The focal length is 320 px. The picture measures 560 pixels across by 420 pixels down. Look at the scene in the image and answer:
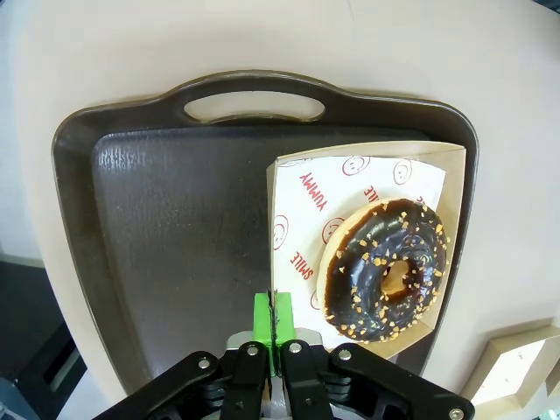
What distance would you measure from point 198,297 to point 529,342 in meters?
0.340

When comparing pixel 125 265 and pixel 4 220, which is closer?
pixel 125 265

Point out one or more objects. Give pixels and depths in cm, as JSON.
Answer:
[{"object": "dark brown plastic tray", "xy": [175, 262], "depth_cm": 23.5}]

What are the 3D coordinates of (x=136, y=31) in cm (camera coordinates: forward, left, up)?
(17.8, 9.8, 12.6)

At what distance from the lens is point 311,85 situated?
0.526 ft

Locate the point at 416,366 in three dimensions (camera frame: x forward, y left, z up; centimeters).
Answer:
(24.2, -12.1, -13.5)

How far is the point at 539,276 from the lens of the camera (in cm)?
23.8

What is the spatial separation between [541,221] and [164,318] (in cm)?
35.0

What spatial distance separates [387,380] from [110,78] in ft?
0.777

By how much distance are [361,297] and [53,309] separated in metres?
1.215

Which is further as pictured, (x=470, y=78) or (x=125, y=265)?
(x=125, y=265)

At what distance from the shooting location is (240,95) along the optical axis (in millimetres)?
190

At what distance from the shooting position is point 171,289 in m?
0.244

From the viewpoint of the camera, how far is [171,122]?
19.2cm

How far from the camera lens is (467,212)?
0.179 metres

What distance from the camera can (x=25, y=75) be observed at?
18.4cm

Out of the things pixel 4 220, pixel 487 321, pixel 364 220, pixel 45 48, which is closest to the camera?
pixel 364 220

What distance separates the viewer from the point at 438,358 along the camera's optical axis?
0.891 ft
